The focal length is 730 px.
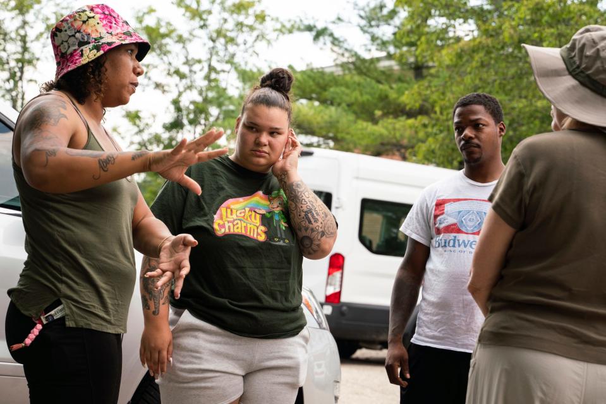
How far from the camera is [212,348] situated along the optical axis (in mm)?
2609

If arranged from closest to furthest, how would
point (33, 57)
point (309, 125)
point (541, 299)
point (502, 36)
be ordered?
point (541, 299) → point (502, 36) → point (33, 57) → point (309, 125)

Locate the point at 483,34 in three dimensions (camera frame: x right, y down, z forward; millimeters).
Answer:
(3433, -3187, 13938)

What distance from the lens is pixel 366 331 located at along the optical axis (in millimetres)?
9578

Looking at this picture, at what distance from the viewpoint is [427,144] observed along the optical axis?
14883 millimetres

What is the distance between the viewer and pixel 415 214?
3.57 m

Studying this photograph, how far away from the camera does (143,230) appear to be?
262 centimetres

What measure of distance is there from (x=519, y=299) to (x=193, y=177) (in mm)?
1269

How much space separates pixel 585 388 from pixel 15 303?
5.71 feet

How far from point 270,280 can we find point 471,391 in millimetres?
821

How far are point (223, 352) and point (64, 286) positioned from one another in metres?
0.63

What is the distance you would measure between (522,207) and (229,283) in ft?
3.51

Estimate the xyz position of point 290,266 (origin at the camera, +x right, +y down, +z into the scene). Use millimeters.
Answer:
(-45, 242, 2766)

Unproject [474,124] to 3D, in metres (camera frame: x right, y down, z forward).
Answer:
(0.83, -0.37, 3.54)

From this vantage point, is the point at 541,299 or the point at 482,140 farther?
the point at 482,140

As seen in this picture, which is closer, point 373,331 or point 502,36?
point 373,331

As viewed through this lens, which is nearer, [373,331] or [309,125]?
[373,331]

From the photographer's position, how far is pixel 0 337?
3.56 meters

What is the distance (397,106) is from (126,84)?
2108 centimetres

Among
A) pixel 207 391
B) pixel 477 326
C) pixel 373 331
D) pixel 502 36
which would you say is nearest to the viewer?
pixel 207 391

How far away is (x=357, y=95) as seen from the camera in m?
22.8

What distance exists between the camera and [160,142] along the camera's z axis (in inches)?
783

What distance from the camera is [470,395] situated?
7.58 ft
